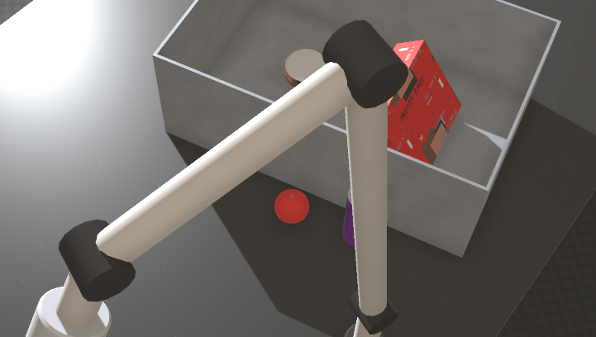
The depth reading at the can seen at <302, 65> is 1.69 m.
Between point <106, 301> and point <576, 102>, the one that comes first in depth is point <106, 301>.
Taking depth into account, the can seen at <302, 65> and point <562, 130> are 0.52 m apart.
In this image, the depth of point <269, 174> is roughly 1.59 m.
